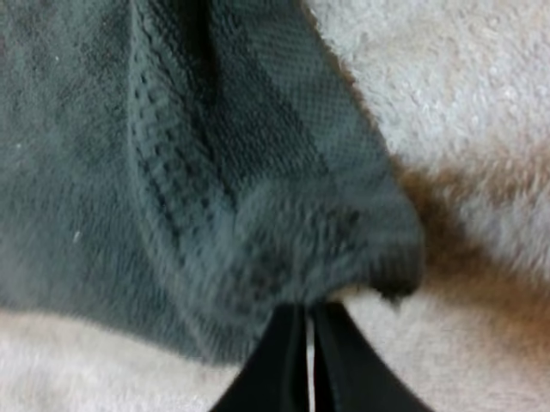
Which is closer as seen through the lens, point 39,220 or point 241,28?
point 241,28

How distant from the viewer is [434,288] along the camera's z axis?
0.478ft

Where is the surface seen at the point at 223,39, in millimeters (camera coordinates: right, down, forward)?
(-15, -45, 135)

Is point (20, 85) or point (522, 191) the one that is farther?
point (20, 85)

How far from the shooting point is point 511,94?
124 millimetres

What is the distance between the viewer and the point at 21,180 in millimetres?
194

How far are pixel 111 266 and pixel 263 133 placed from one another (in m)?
0.077

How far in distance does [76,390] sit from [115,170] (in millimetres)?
155

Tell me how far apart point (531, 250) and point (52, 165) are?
153 millimetres

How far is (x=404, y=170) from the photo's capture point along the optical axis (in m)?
0.140

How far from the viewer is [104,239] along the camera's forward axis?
176 mm

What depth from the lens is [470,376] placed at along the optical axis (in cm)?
14.7

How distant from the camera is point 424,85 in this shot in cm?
13.5

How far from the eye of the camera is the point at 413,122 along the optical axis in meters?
0.139

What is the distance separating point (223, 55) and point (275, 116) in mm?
21

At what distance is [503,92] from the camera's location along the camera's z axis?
0.410 feet

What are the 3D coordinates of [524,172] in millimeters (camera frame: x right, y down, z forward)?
(58, -10, 126)

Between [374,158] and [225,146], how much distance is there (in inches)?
1.57

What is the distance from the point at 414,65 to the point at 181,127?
6.3 centimetres

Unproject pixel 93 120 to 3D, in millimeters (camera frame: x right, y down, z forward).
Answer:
(-60, -30, 169)

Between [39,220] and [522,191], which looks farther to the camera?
[39,220]
